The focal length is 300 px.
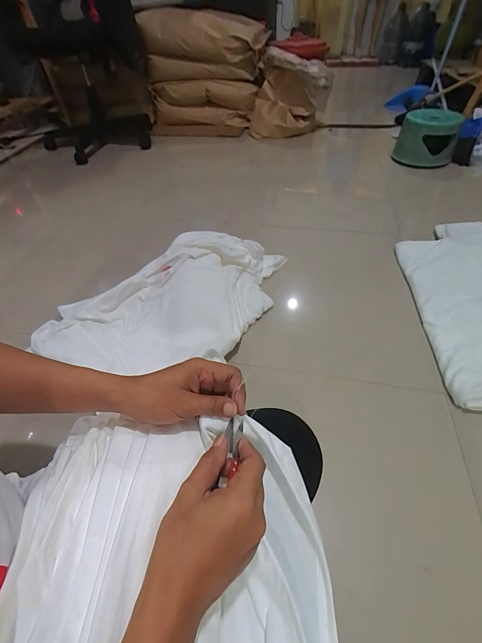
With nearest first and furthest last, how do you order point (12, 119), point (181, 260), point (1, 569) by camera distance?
1. point (1, 569)
2. point (181, 260)
3. point (12, 119)

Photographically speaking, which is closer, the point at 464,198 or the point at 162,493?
the point at 162,493

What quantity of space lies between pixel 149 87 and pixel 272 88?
2.215ft

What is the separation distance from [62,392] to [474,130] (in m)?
1.835

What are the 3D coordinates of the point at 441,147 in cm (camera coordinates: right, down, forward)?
(85.4, -74.2, 128.1)

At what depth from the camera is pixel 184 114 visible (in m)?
1.766

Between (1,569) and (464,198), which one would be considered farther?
(464,198)

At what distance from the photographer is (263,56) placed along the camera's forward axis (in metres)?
1.539

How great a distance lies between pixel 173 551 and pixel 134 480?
0.343ft

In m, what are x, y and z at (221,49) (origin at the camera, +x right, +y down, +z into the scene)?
(-0.097, -1.331, 1.472)

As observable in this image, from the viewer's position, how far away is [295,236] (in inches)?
42.83

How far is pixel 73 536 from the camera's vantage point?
288mm

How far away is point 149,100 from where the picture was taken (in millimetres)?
1699

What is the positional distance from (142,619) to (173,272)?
0.665 meters

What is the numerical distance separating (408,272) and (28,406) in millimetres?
894

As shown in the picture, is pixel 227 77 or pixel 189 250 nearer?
pixel 189 250

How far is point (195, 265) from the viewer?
770 mm

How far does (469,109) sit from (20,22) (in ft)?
6.862

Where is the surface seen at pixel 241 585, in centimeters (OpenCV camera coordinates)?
(0.1, 27.8, 31.7)

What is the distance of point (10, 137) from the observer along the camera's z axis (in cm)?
171.8

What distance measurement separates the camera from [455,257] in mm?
829

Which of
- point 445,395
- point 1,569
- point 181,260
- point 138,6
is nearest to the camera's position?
point 1,569

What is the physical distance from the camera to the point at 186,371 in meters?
0.349
